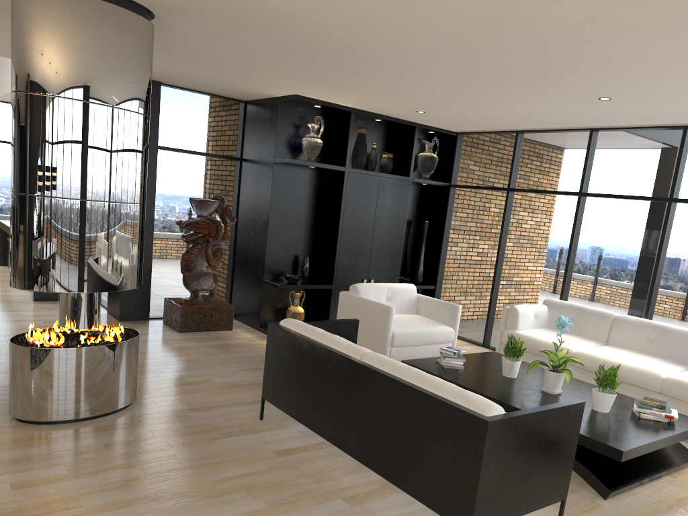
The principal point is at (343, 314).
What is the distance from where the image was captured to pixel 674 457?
14.3ft

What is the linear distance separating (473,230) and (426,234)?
26.5 inches

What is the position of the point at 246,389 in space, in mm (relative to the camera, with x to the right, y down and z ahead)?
(-834, 636, 5060)

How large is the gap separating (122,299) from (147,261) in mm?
535

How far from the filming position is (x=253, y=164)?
7217 mm

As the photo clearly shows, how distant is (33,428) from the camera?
151 inches

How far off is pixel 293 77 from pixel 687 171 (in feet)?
12.8

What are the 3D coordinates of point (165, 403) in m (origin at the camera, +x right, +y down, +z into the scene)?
(-1.36, 0.68, 4.53)

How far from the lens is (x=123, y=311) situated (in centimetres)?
693

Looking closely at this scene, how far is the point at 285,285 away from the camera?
6.88m

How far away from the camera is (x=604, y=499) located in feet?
12.3

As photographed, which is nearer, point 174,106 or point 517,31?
point 517,31

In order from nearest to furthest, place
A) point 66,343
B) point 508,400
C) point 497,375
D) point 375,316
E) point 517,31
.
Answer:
point 517,31, point 66,343, point 508,400, point 497,375, point 375,316

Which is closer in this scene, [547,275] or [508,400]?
[508,400]

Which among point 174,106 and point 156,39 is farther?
point 174,106

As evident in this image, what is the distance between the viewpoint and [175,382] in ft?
16.5

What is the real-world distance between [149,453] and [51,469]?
0.55 m

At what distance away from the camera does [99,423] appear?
4.03 metres

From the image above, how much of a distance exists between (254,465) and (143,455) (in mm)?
683

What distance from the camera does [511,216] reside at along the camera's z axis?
24.3ft

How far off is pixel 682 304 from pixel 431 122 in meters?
3.56

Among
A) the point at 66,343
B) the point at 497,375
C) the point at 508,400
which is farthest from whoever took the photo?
the point at 497,375

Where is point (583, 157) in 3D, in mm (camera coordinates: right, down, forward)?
(2673, -1755, 6620)
